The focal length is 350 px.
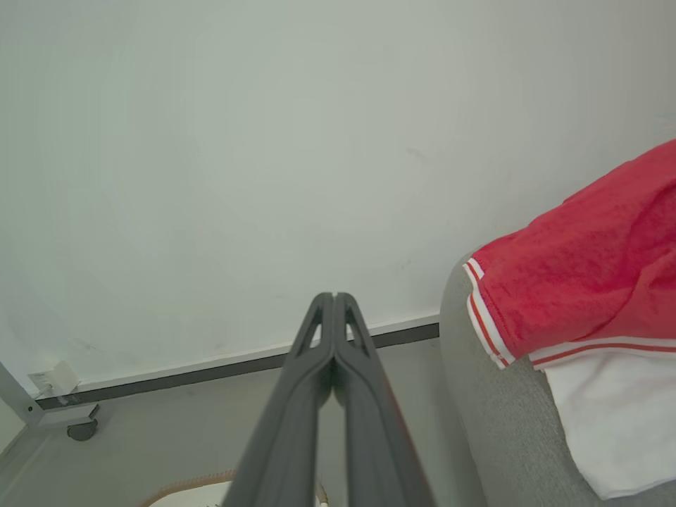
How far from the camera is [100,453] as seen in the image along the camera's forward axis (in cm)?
76.1

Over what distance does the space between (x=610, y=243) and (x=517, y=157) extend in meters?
0.461

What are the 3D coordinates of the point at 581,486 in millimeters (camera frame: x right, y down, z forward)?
(154, 148, 202)

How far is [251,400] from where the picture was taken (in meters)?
0.795

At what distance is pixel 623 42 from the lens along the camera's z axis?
55.6 cm

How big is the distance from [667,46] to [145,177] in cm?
93.8

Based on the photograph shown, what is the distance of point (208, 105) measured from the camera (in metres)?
0.626

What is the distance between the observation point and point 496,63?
581mm

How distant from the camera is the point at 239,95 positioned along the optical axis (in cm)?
61.8

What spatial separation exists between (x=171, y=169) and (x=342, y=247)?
366mm

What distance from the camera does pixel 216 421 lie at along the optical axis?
0.763m

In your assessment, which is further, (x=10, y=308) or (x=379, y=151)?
(x=10, y=308)

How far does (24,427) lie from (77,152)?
687mm

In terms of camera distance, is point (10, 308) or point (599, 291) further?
point (10, 308)

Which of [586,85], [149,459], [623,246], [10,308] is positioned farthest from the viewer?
[10,308]

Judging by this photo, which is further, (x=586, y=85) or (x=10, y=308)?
(x=10, y=308)

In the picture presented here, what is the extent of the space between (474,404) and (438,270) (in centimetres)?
41.9

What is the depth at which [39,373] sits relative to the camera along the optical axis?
33.62 inches

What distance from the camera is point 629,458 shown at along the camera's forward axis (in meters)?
0.189

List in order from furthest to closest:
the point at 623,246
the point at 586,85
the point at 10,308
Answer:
the point at 10,308 > the point at 586,85 > the point at 623,246

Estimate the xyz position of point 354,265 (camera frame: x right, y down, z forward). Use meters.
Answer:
(0.034, 0.025, 0.746)

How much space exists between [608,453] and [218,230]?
0.693 m

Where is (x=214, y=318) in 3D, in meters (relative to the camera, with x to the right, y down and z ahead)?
(-0.297, 0.156, 0.817)
